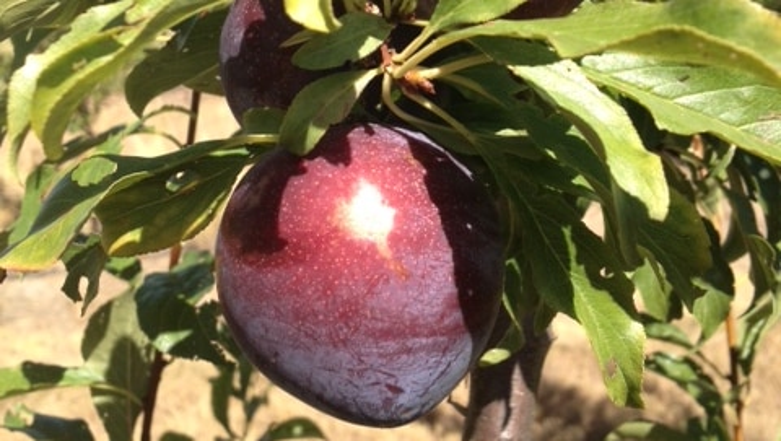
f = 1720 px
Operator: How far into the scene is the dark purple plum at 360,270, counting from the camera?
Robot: 34.9 centimeters
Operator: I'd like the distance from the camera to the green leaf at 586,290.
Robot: 37.4 centimeters
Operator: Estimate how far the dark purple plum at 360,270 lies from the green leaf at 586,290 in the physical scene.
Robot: 5.5 centimeters
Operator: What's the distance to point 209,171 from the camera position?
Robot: 37.6 centimeters
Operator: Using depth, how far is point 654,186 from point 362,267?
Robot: 6.6 centimeters
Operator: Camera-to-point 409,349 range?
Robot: 35.7 centimeters
